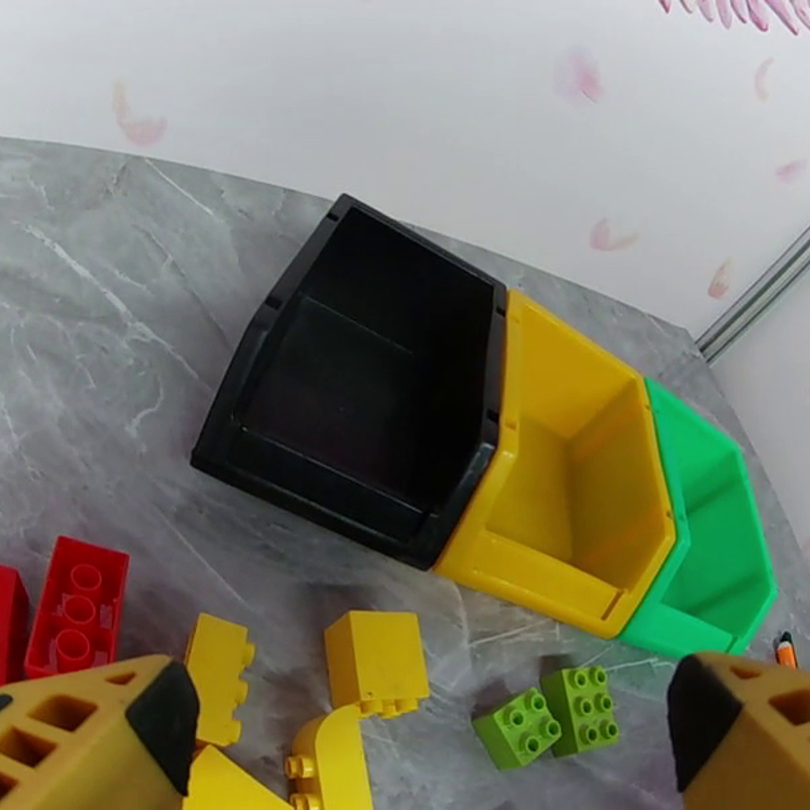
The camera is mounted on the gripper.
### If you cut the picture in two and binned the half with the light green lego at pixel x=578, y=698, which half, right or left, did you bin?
right

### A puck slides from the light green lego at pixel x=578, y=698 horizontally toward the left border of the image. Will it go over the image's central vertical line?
yes

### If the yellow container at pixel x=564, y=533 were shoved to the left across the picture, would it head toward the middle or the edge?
the middle

